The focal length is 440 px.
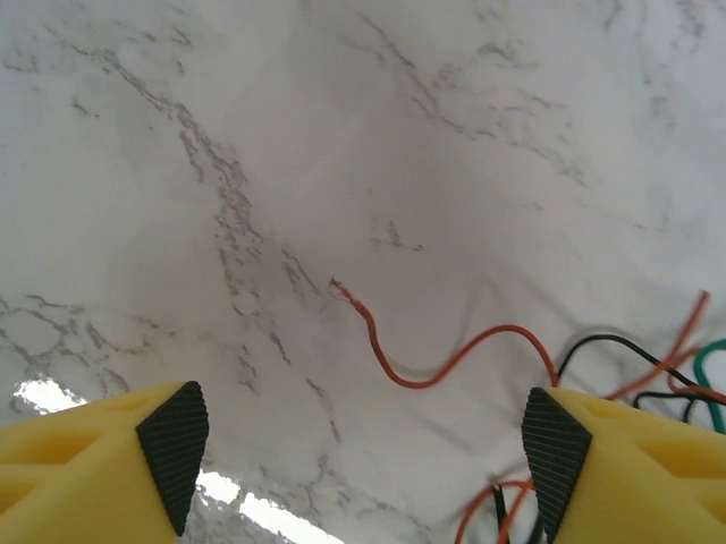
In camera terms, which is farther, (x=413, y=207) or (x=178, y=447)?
(x=413, y=207)

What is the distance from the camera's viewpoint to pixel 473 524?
132 millimetres

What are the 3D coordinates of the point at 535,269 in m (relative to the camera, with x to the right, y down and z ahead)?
(0.053, -0.001, 0.133)

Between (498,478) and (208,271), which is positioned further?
(498,478)

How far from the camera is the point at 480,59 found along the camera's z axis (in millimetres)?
125

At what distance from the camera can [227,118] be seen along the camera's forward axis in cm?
10.8

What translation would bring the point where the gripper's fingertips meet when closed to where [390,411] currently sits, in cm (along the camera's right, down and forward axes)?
(0.7, 0.9, 2.8)

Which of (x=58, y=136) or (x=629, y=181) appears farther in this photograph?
(x=629, y=181)

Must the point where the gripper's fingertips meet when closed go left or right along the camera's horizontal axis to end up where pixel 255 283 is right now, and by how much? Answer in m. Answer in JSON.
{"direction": "left", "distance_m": 0.028}

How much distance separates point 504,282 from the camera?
130 mm

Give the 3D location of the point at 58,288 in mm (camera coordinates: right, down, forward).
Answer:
(-70, 4, 101)

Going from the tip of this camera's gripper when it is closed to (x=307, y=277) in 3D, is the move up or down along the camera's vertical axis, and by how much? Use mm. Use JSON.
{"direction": "up", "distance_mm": 28}

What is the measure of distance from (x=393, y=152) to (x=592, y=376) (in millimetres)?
95

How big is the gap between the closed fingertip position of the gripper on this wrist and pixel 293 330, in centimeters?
3.1

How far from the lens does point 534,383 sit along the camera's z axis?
0.135 meters

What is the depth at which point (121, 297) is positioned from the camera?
0.342ft

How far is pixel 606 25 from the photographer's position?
0.135 metres

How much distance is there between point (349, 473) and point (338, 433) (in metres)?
0.012

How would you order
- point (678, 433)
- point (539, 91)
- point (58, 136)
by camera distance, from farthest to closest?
1. point (539, 91)
2. point (58, 136)
3. point (678, 433)

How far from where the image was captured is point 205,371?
0.110 metres

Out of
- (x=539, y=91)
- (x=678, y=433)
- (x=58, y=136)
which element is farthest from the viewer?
(x=539, y=91)

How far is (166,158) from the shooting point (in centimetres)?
10.5

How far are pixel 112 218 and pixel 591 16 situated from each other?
147 millimetres

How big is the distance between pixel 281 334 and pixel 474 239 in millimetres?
60

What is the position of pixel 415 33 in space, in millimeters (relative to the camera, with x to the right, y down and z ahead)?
(15, -65, 119)

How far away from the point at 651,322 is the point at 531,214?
58 mm
